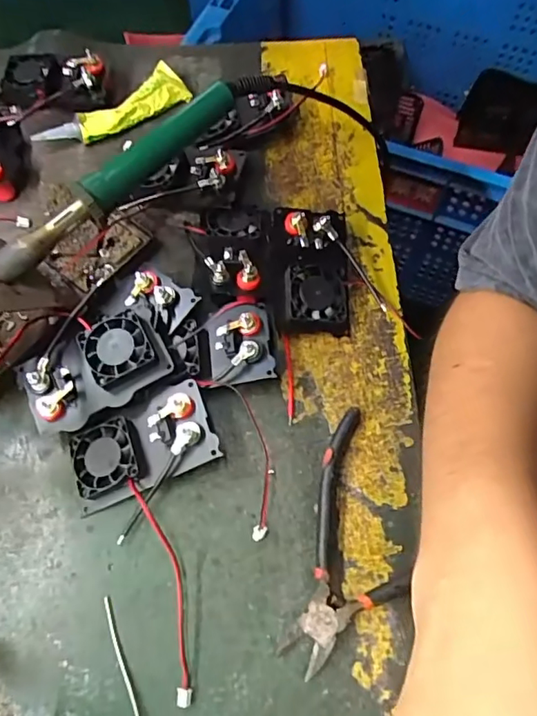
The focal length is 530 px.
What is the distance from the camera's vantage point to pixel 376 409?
0.350 meters

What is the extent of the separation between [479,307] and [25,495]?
0.979 feet

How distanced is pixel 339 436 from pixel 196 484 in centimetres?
9.5

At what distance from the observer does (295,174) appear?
16.94 inches

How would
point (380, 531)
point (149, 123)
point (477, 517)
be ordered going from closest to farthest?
point (477, 517)
point (380, 531)
point (149, 123)

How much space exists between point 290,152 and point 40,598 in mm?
370

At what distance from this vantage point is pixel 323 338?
1.216 feet

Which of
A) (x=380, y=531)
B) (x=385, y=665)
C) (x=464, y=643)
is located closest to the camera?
(x=464, y=643)

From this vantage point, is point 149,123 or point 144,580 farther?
point 149,123

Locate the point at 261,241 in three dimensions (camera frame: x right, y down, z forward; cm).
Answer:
(-0.5, -8.3, 37.9)

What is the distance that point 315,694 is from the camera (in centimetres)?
28.6

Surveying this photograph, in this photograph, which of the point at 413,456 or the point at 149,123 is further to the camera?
the point at 149,123

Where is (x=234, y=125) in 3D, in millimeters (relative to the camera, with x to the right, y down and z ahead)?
(-27, -185, 419)

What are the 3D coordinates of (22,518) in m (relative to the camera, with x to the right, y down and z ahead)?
(-0.150, 0.098, 0.323)

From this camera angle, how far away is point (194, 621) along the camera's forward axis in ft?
0.988

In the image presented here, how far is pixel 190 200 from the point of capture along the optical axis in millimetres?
394

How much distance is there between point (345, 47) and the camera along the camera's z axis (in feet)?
1.595

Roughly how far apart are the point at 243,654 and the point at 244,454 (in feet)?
0.371

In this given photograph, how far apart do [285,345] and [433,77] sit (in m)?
0.739

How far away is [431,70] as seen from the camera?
34.37 inches

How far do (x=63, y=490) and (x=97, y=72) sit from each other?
1.117ft

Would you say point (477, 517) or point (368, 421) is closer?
point (477, 517)

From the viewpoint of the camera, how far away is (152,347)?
328mm
